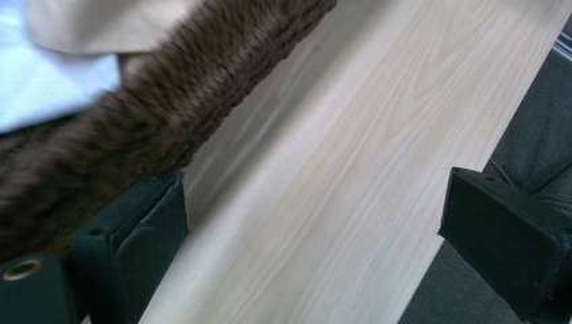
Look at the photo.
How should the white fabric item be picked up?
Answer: Pinch a loose fold of it gently and lift it straight up, without catching the fuzzy brown edge beside it.
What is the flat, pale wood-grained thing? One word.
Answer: Table
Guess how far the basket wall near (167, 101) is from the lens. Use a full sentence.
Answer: The basket wall near (167, 101) is at a depth of 3.8 inches.
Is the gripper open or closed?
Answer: The gripper is open, with a wide gap between its two fingers.
